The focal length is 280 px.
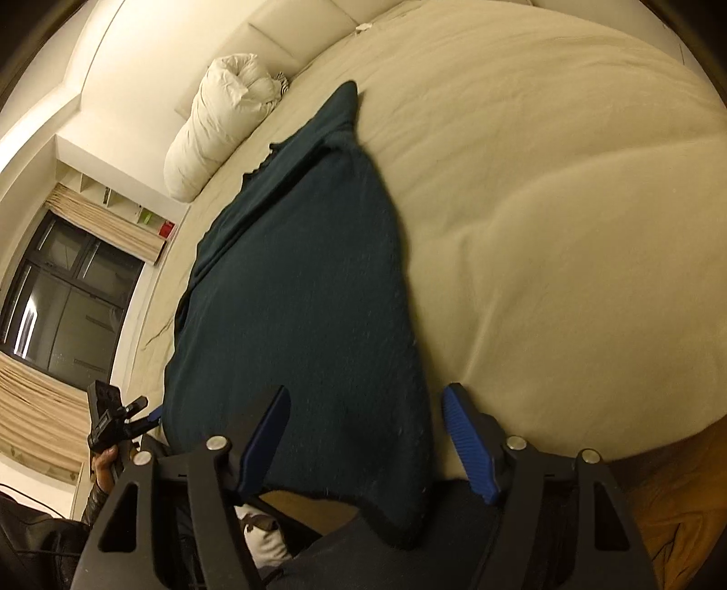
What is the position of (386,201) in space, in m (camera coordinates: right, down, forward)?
(0.015, -0.079, 0.184)

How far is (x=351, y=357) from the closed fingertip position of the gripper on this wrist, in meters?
0.03

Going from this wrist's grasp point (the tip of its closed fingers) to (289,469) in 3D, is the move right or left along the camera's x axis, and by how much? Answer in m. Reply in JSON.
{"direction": "left", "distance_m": 0.046}

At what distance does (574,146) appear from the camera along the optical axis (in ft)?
0.35

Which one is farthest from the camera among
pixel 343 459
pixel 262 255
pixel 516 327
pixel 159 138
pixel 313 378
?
pixel 159 138

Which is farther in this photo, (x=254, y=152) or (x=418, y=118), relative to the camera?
(x=254, y=152)

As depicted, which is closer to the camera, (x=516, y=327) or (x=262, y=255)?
(x=516, y=327)

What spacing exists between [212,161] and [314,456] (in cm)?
154.7

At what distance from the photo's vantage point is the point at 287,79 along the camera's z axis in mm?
1255

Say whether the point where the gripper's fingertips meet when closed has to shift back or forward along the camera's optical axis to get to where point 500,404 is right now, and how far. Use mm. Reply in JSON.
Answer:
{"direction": "back", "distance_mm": 28}

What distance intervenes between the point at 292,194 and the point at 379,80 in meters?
0.27

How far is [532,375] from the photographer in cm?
9.5

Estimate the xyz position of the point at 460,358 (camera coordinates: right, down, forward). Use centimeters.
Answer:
(4.3, 2.0, 12.0)

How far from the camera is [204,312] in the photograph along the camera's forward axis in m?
0.33

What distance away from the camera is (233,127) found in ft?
3.29

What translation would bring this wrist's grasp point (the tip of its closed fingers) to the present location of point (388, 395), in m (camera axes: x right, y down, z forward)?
(0.010, 0.001, -0.003)

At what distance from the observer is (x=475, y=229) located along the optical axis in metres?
0.13

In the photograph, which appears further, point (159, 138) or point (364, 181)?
point (159, 138)

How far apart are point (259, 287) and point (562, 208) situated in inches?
9.73

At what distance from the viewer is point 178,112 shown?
1364 millimetres

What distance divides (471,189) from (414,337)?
0.10 metres

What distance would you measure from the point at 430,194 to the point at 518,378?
12.5cm

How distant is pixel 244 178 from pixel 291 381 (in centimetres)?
48.8

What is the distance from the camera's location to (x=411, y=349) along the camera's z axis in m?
0.13

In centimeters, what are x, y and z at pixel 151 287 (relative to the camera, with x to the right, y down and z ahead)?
(-203.4, -25.2, 209.6)

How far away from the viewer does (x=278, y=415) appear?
96 millimetres

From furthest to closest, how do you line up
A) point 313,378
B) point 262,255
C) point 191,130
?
point 191,130 → point 262,255 → point 313,378
